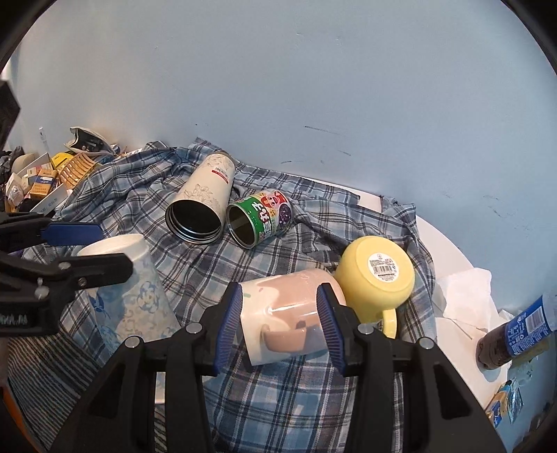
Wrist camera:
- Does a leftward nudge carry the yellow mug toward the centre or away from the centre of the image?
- toward the centre
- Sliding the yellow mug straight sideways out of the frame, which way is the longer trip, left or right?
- left
